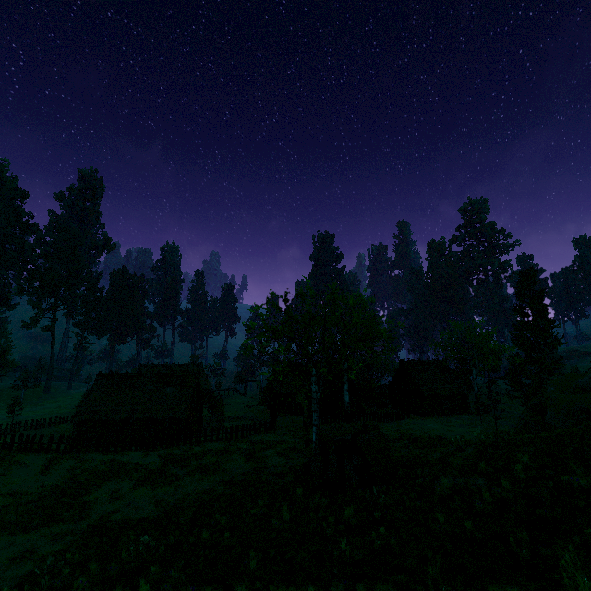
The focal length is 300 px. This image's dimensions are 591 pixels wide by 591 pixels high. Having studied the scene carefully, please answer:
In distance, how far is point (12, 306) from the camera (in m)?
70.1

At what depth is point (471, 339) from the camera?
45094 mm

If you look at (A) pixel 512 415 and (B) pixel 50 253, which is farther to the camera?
(B) pixel 50 253

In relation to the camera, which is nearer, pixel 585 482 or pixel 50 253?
pixel 585 482

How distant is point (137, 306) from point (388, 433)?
69318 millimetres

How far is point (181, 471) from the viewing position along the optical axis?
1941cm

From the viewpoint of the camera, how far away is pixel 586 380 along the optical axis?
17734 mm

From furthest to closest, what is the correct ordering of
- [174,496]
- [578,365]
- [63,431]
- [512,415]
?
[578,365], [512,415], [63,431], [174,496]

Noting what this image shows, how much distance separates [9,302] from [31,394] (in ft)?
87.2

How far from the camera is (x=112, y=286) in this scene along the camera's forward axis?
254ft

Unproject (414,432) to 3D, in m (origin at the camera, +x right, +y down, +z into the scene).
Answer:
(13.50, 15.60, 33.62)

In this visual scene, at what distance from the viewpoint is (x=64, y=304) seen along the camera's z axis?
65500 mm

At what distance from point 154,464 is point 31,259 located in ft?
262

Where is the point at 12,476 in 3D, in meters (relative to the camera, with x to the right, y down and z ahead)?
(-17.48, 11.21, 18.25)

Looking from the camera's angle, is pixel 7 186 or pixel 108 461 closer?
pixel 108 461

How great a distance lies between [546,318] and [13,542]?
66.8m

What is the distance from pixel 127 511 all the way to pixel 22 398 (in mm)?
57626

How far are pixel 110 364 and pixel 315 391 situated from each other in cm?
7396

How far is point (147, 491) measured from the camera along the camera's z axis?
16719 mm

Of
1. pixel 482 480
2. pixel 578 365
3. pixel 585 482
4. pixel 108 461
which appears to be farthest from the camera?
pixel 578 365

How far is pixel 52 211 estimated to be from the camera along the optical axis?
249 ft

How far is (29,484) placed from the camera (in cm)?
1769

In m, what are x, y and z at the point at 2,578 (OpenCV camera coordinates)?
(-9.52, 9.19, 9.59)
